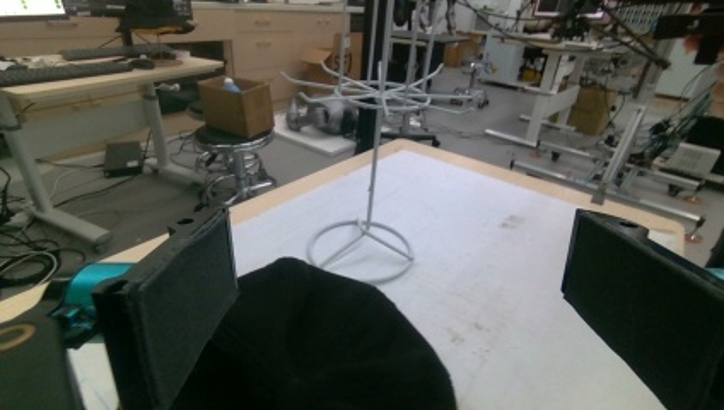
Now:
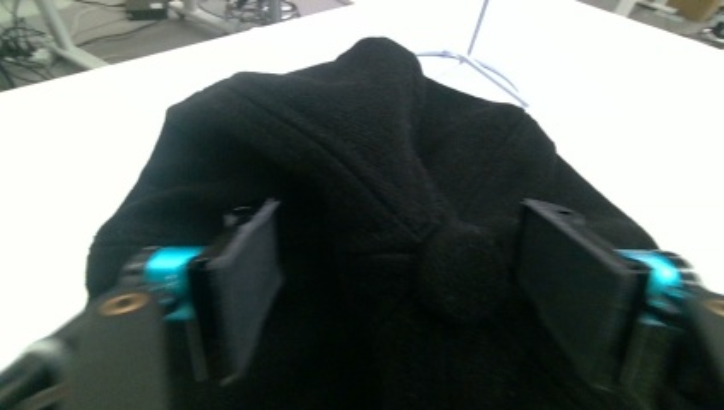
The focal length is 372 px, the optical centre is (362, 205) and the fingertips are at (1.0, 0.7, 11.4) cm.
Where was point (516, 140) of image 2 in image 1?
[362, 312]
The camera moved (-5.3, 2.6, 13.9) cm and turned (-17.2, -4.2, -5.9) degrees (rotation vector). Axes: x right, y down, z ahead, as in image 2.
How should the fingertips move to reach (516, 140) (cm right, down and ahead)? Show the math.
Same point in image 1: (362, 312)
Lens distortion: small
With the camera's turn undone = (362, 312) rotated by (17.2, 4.2, 5.9) degrees = (384, 199)
Shift in x = 384 - 516 = -132 px
Pixels from centre = 384 - 362 = 22 px
Depth = (focal length × move right - pixels from centre × move ahead) / shift = (372 × (-5.3) - 22 × 13.9) / (-132) = (-1971.6 - 305.8) / (-132) = -2277.4 / (-132) = 17.3 cm
Right of the camera = (x - centre x) × depth / focal length = (516 - 362) × 17.3 / 372 = 7.2 cm
Down from the camera = (y - centre y) × depth / focal length = (140 - 205) × 17.3 / 372 = -3.0 cm
From the fingertips = (right, down, depth) - fingertips = (7.2, -3.0, 17.3) - (1.0, 0.7, 11.4) = (6.2, -3.7, 5.9) cm
If I closed now, would that point be between the fingertips? no
